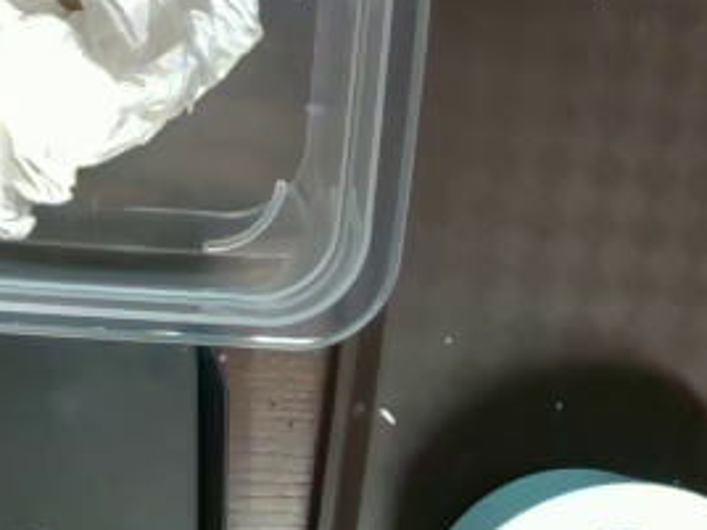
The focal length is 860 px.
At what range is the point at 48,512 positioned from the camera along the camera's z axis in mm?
267

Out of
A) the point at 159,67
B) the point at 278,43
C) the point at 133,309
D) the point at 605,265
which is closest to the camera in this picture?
the point at 133,309

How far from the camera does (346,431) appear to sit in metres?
0.277

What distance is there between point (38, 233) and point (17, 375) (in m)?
0.045

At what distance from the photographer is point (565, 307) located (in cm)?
28.2

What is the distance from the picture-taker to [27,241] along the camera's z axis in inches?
10.16

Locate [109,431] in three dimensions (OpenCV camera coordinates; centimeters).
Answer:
(-7.7, 5.2, 26.7)

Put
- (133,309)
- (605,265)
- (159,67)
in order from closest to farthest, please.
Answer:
(133,309) < (159,67) < (605,265)

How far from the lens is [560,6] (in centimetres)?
27.2

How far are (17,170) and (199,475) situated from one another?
117 mm

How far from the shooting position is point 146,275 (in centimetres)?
26.2

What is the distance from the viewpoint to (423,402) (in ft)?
0.916

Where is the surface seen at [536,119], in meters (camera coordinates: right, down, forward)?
(0.058, -0.046, 0.275)

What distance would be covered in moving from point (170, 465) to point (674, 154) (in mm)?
191

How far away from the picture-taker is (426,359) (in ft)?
0.911

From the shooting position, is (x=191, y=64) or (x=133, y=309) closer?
(x=133, y=309)

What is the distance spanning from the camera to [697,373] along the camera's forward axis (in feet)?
0.951

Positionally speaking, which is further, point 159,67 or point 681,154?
point 681,154

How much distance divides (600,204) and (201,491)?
158 millimetres

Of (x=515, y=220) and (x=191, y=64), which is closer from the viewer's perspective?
(x=191, y=64)

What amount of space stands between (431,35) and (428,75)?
0.012 meters

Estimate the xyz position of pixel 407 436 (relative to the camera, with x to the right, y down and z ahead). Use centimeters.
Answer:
(1.7, 5.6, 28.0)
